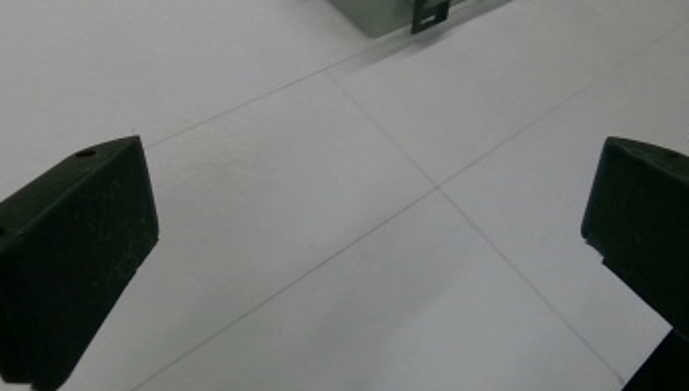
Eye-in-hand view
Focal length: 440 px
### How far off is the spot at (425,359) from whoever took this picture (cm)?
16.6 centimetres

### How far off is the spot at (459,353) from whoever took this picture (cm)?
16.9 centimetres

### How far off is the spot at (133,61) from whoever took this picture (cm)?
22.9 centimetres

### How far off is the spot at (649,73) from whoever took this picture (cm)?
27.4 centimetres

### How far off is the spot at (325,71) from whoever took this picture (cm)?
24.2 centimetres

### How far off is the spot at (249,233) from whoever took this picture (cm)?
18.5 centimetres

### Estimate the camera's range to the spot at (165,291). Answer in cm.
16.8 centimetres

